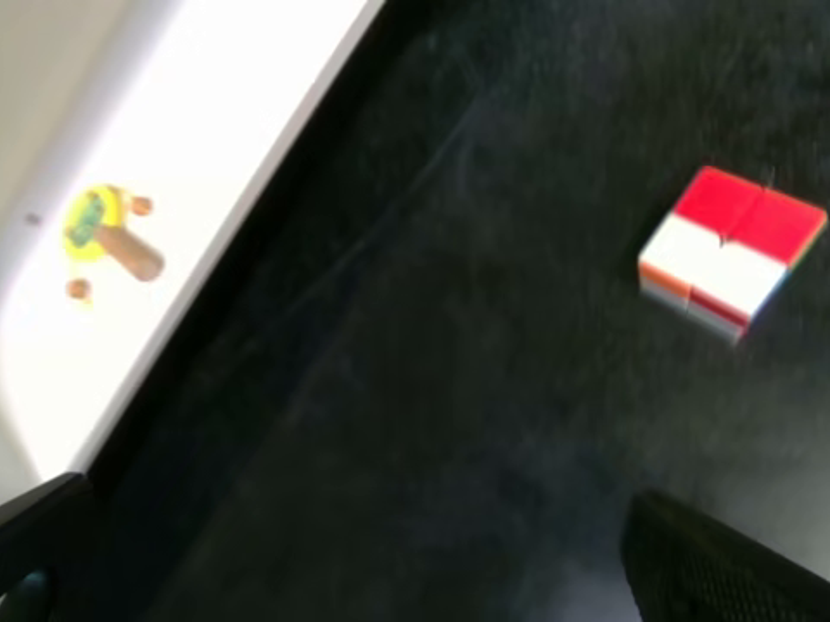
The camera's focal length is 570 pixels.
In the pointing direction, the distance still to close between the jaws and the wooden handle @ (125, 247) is 25 centimetres.
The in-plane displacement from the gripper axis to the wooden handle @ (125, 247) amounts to 15 centimetres to the left and 5 centimetres down.
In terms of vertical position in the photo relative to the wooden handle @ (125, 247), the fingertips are further down.
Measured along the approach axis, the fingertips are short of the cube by 15 centimetres.
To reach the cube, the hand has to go right.
